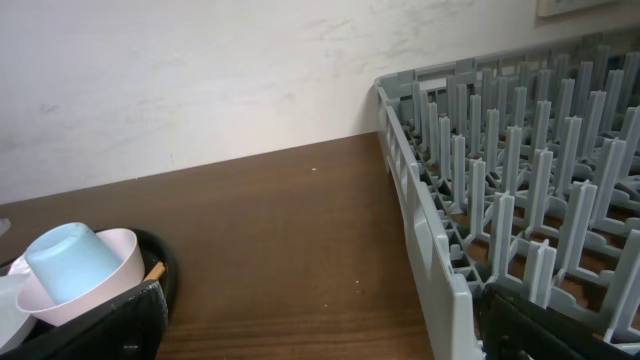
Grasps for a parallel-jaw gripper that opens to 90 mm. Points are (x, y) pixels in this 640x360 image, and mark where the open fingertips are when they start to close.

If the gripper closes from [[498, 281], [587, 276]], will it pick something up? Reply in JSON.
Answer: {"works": true}

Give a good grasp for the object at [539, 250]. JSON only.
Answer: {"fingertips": [[504, 271], [576, 282]]}

